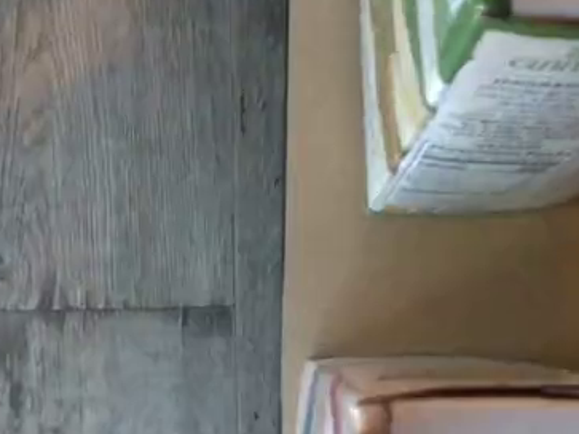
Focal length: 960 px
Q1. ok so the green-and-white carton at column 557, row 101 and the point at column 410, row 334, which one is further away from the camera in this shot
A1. The point at column 410, row 334 is further away.

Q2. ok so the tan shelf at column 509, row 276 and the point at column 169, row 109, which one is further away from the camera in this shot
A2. The point at column 169, row 109 is further away.

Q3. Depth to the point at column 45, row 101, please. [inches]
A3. 16.8 in from the camera.

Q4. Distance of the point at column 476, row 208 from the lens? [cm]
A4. Roughly 31.6 cm from the viewpoint.

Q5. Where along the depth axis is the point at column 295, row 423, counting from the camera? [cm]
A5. Roughly 31.8 cm from the viewpoint.

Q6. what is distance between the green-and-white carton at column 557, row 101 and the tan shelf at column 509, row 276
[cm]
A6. Close to 16.6 cm.

